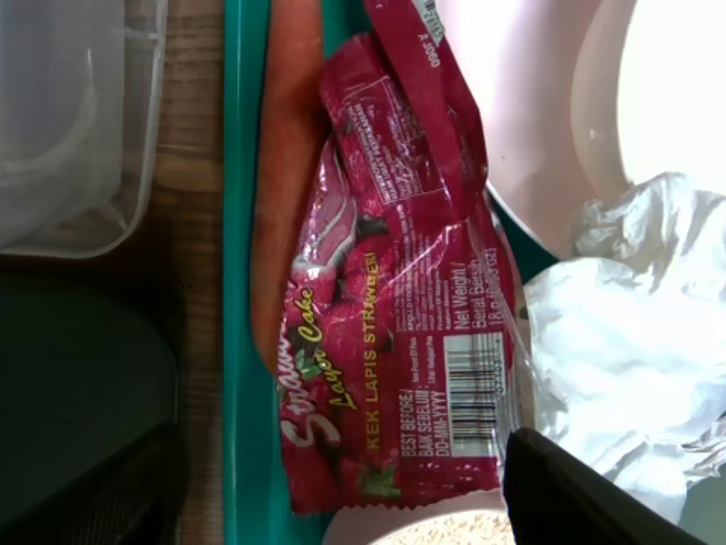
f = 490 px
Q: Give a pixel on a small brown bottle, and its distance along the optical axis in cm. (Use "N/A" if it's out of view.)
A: N/A
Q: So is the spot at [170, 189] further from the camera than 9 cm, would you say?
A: yes
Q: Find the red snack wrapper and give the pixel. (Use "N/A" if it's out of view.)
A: [384, 303]
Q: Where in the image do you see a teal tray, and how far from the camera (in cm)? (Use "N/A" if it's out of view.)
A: [239, 227], 15.4 cm
